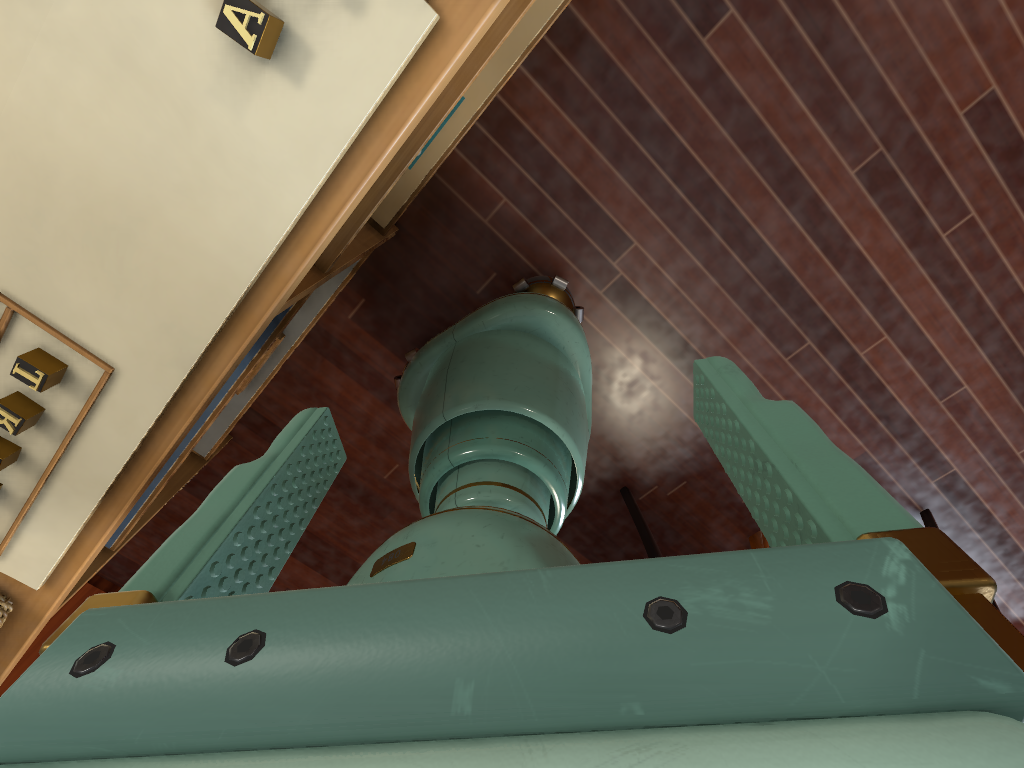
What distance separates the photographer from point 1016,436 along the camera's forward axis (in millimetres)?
1386

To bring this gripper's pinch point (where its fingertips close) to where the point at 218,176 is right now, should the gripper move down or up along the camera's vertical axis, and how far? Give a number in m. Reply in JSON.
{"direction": "up", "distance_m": 0.169}

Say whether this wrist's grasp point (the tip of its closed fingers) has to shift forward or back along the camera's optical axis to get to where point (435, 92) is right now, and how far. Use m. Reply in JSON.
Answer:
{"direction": "forward", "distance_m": 0.211}

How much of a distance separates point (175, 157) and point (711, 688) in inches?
18.70

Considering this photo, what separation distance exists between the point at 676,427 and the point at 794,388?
12.94 inches

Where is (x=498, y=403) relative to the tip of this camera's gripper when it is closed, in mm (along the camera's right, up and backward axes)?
(-21, -23, -648)

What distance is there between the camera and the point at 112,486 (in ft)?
1.76

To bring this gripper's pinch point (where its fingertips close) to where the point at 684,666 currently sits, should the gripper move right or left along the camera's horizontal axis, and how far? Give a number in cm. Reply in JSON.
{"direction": "right", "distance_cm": 1.8}

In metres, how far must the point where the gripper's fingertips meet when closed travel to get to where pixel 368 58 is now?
0.32

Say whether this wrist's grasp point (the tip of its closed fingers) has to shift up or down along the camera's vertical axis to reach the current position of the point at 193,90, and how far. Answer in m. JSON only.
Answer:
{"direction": "up", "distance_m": 0.221}

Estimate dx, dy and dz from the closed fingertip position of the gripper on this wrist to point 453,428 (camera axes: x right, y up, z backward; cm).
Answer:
(-9.6, -6.5, -65.9)

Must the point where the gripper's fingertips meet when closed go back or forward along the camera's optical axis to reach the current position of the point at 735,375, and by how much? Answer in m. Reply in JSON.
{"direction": "back", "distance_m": 0.024}

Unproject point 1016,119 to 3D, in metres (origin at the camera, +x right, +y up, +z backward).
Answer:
(1.078, 0.565, -1.049)

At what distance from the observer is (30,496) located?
52.7cm

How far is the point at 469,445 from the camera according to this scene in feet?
2.48

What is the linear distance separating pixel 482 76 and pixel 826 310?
39.17 inches

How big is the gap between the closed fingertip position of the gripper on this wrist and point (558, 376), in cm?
78.1

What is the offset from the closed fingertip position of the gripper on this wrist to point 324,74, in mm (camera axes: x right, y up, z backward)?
(-132, 228, -195)

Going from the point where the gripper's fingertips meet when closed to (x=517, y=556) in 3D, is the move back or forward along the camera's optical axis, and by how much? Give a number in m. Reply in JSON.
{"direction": "forward", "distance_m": 0.308}

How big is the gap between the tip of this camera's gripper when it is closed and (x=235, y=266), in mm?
363
